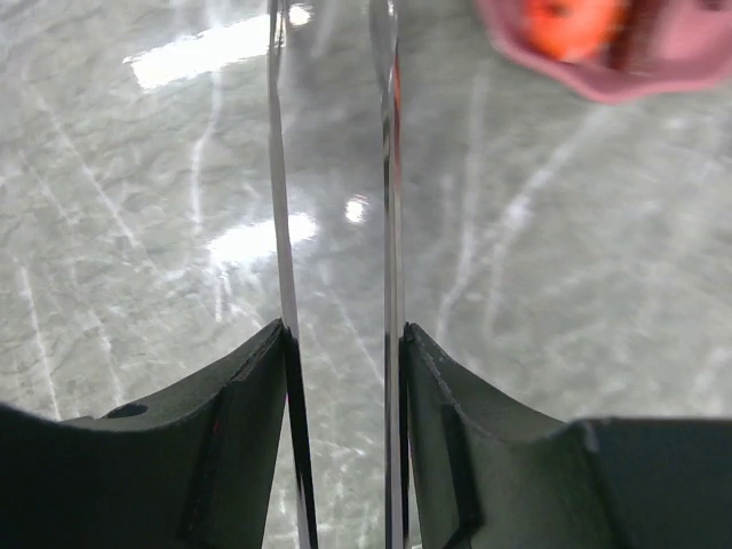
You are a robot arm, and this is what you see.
Between pixel (x=260, y=348) and pixel (x=590, y=146), the one lying at greater depth is pixel (x=590, y=146).
The picture puts pixel (x=254, y=356) at a depth of 4.3 in.
The segment joining pixel (x=183, y=112) and pixel (x=204, y=100) has a length of 0.5 in.
Seen from the camera, pixel (x=204, y=100) lies at a depth of 8.1 in.
Measured from the camera, the farther of pixel (x=574, y=327) and pixel (x=183, y=112) is pixel (x=574, y=327).
From where the picture was taken, pixel (x=515, y=257) is about 10.2 in away.
